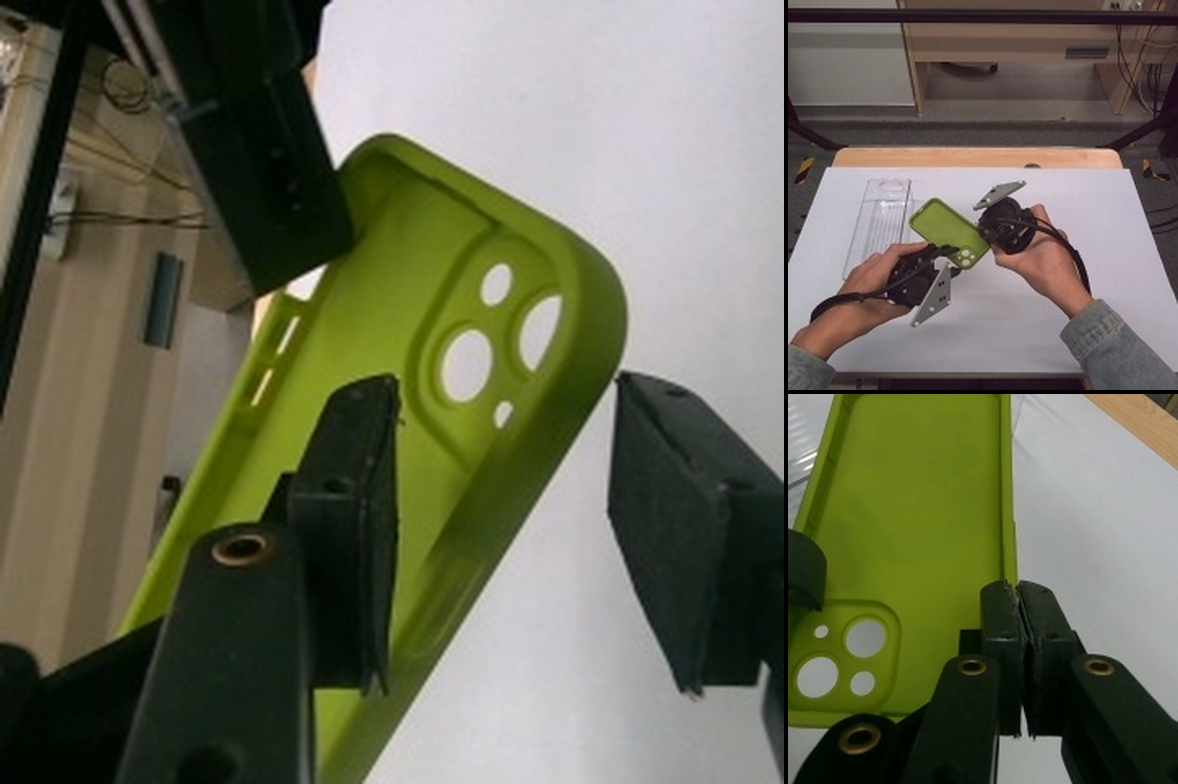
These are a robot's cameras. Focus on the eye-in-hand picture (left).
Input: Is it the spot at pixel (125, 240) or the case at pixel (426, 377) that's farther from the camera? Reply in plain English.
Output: The more distant is the spot at pixel (125, 240).
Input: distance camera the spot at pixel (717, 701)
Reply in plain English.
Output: Roughly 21.5 cm.
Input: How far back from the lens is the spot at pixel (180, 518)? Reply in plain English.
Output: Close to 17.3 cm.
